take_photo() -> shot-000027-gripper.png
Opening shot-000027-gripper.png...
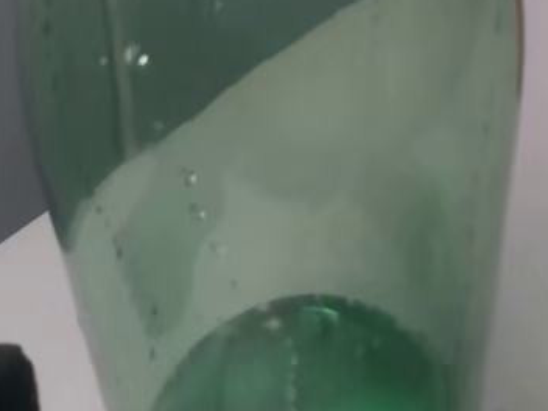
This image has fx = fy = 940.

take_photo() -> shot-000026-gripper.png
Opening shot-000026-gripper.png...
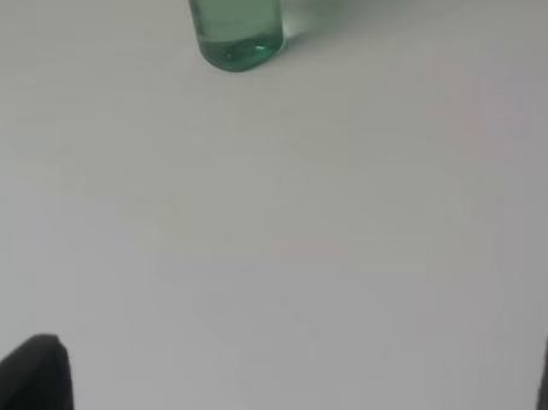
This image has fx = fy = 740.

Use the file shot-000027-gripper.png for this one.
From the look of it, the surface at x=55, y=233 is 31.5 cm from the camera.
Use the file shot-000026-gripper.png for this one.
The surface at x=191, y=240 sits 41.0 cm from the camera.
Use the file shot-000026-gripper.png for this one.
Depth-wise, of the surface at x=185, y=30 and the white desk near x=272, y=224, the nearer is the white desk near x=272, y=224.
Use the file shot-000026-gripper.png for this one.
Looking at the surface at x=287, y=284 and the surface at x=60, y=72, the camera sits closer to the surface at x=287, y=284.
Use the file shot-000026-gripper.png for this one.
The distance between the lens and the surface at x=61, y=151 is 47.2 cm.
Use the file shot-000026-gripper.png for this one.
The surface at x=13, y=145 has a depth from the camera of 47.9 cm.
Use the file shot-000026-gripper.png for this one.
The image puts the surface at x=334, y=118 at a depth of 46.2 cm.
